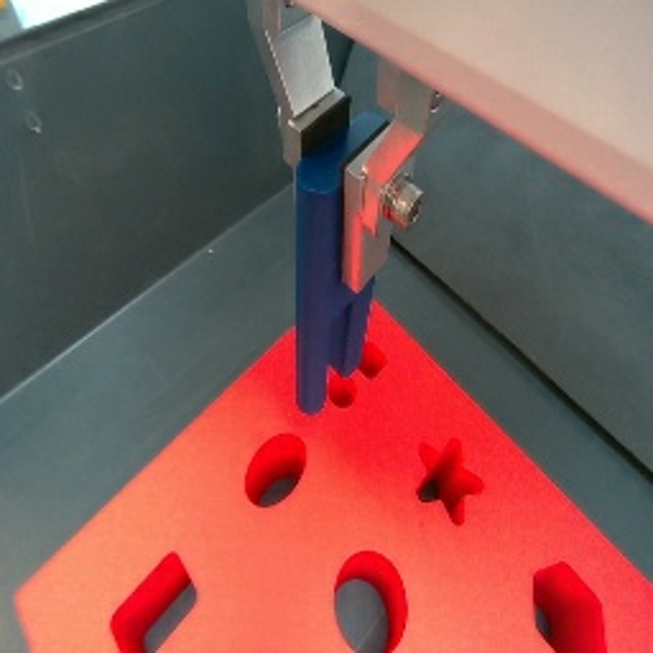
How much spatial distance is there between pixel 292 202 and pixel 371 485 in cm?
24.5

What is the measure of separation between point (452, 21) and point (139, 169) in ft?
0.922

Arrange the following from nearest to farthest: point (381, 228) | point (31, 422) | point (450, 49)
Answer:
point (450, 49), point (381, 228), point (31, 422)

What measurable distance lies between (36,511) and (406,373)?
241mm

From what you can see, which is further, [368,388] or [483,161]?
[483,161]

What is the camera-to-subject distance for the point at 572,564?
0.199 m

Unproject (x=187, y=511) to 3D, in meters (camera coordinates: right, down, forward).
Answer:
(-0.068, 0.072, 0.204)

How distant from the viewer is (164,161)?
307 millimetres

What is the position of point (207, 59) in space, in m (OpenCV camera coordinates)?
(-0.085, -0.153, 0.302)

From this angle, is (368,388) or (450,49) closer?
(450,49)

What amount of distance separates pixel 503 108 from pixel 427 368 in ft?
0.633

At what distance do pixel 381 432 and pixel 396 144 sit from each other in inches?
5.84

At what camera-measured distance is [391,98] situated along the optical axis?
106mm

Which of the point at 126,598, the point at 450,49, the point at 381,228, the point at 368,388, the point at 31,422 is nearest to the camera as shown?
the point at 450,49

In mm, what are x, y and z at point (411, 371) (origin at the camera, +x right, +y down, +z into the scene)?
(58, 21, 249)

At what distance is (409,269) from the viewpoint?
358mm

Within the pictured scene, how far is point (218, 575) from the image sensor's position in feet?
0.625

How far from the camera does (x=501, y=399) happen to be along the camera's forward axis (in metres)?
0.300

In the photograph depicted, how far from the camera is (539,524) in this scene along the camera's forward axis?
0.208m

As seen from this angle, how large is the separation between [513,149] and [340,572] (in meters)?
0.268

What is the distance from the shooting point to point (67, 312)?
296 mm

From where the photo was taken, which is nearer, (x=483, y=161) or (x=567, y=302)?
(x=567, y=302)

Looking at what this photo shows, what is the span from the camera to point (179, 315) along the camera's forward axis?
324mm
